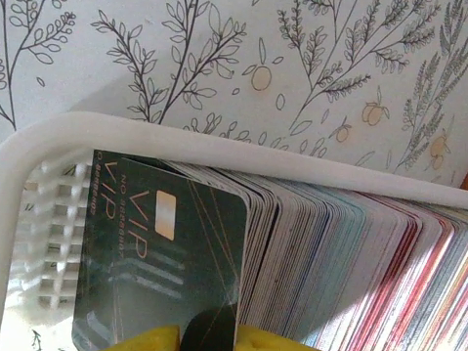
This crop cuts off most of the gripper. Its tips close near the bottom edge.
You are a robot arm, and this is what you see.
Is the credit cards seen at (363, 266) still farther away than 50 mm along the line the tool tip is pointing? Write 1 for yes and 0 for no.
0
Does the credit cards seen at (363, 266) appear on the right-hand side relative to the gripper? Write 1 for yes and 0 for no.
1
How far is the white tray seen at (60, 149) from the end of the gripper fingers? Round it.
around 2 in
